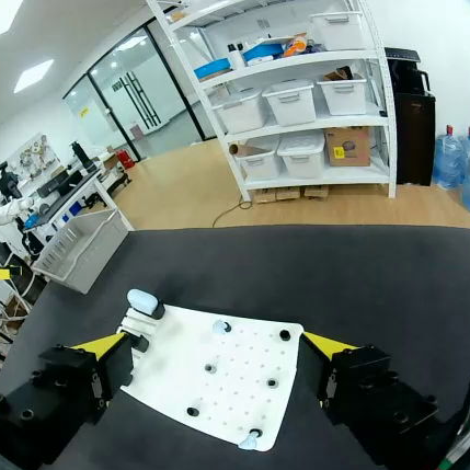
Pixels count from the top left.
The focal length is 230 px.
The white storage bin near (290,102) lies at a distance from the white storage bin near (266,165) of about 21.5 in.
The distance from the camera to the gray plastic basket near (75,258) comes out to 26.6 in.
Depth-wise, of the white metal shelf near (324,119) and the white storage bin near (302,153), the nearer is the white metal shelf.
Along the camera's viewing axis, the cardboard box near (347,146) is 50.5 in out.
